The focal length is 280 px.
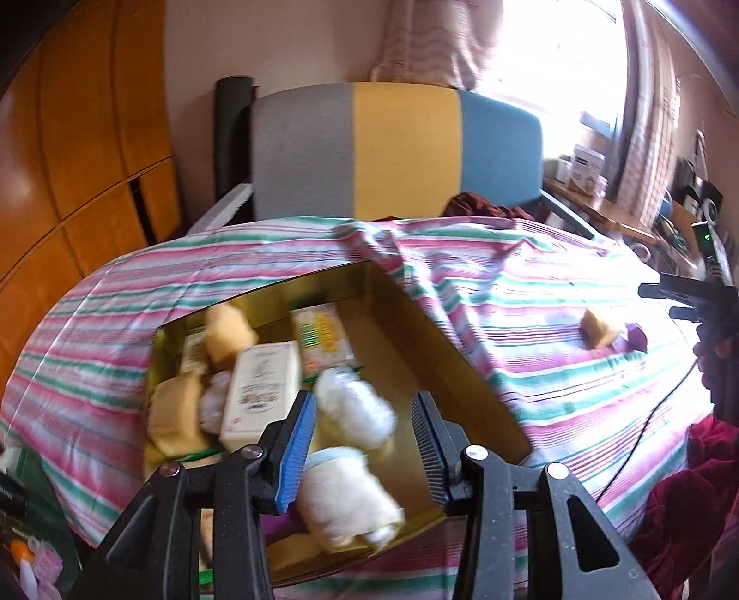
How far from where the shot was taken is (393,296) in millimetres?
305

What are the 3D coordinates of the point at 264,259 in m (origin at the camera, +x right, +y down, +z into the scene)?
(-0.163, -0.103, 0.440)

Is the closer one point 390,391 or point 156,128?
point 390,391

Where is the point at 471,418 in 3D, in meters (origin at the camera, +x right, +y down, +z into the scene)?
(0.098, 0.087, 0.232)

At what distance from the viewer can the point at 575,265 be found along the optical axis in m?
0.47

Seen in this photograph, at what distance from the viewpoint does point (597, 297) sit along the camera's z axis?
0.39 metres

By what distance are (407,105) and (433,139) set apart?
151 millimetres

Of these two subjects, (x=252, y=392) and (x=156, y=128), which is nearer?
(x=252, y=392)

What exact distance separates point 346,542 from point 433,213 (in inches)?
39.69

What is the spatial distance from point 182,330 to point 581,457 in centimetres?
44.1

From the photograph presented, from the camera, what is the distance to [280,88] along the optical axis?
2.733 feet

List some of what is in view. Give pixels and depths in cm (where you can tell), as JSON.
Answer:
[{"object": "white carton", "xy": [261, 393], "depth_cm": 20.0}, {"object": "cream roll", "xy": [347, 499], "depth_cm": 14.6}, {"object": "wrapper", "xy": [636, 337]}, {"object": "cluttered side desk", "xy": [601, 203]}, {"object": "gold tin", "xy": [444, 351], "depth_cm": 25.0}, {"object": "sponge", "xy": [601, 328], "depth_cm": 29.0}]

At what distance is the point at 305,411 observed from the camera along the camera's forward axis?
0.334 ft

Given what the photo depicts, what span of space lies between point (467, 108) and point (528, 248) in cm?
68.7

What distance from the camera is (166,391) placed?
0.668 feet

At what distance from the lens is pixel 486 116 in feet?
2.50

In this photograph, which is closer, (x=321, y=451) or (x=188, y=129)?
(x=321, y=451)

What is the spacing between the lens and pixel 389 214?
3.131 ft
